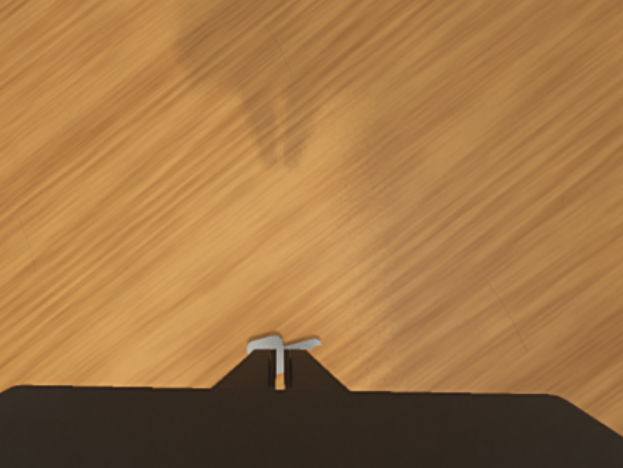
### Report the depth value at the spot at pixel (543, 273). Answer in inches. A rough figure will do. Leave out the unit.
10

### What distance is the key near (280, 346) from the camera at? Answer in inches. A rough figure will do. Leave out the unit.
9

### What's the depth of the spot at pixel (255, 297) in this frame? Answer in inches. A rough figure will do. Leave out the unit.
10

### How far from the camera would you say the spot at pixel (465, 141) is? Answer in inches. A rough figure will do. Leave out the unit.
11

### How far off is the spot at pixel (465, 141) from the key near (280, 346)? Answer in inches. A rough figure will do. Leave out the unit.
7

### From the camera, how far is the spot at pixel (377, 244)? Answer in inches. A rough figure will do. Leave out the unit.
10

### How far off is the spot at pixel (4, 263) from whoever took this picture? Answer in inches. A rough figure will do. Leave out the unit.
10

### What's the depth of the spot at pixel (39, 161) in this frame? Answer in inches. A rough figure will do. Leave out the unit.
11

